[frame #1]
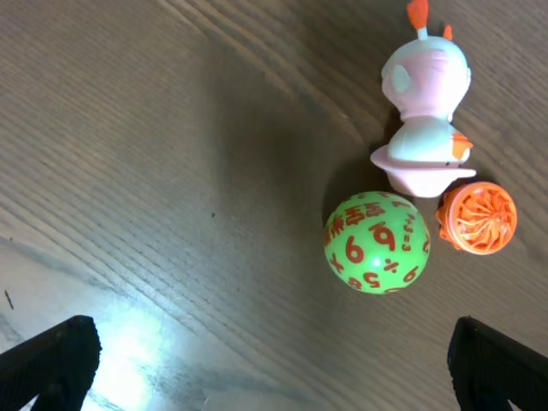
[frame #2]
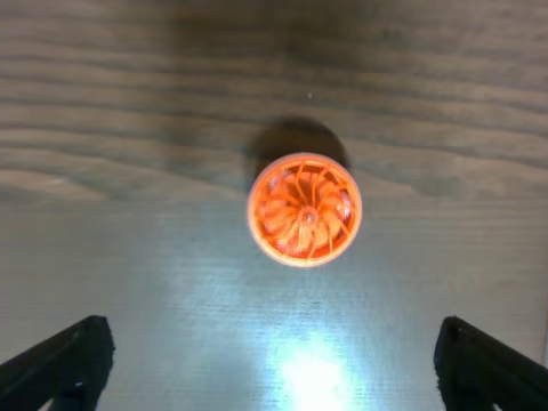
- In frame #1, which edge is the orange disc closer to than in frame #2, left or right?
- right
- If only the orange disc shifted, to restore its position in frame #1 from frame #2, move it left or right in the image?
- right
